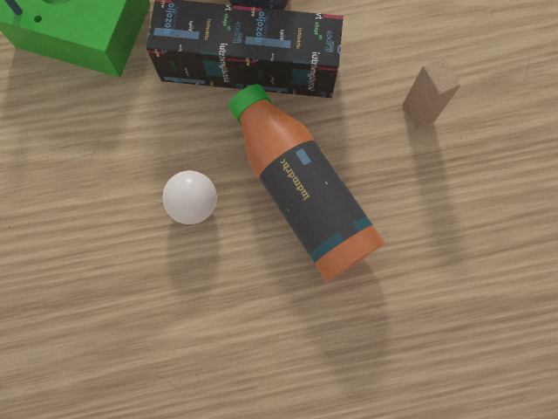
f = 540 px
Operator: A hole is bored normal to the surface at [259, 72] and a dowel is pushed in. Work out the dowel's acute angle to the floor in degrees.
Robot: Roughly 0°
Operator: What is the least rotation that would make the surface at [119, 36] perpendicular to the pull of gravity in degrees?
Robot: Roughly 90°
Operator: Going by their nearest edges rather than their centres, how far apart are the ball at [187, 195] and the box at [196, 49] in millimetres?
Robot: Roughly 80 millimeters
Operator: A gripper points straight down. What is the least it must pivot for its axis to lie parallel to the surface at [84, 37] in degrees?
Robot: Roughly 90°
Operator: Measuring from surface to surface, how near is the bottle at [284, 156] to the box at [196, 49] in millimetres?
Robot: Roughly 9 millimeters
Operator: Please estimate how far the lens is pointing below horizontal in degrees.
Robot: Roughly 77°
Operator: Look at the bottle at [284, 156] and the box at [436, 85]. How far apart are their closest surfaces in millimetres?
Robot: Roughly 81 millimeters
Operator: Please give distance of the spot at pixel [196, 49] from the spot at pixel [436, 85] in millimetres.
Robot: Roughly 172 millimeters
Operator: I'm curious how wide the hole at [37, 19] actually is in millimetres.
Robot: Roughly 6 millimeters
